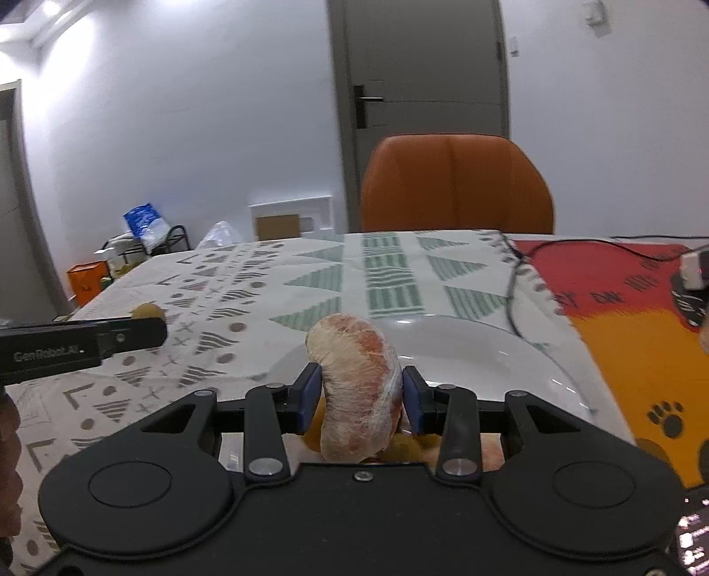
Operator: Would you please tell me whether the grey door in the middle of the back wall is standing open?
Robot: No, it's closed.
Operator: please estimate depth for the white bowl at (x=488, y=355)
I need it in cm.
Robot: Roughly 22.1 cm.
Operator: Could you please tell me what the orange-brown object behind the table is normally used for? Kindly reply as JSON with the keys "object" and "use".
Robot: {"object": "chair", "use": "sitting on"}
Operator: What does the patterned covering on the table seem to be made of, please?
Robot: Fabric or cloth
